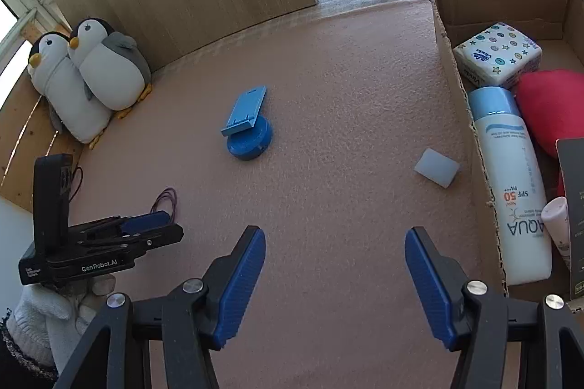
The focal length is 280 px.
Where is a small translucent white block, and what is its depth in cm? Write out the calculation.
Location: (437, 167)
Edges: (430, 180), (444, 155)
Apparent size = sqrt((444 - 430)**2 + (180 - 155)**2) = 29 px
Real size ~ 2.2 cm
Distance = focal length * real size / apparent size = 280 * 2.2 / 29 = 21.2 cm
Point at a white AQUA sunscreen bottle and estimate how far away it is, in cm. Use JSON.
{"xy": [512, 189], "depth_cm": 14.7}
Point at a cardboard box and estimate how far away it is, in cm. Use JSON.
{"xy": [450, 57], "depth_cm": 17.4}
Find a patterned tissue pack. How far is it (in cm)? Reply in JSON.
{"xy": [499, 55], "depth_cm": 19.4}
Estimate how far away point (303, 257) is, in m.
0.21
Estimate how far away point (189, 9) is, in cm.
39.2
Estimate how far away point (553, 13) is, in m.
0.19
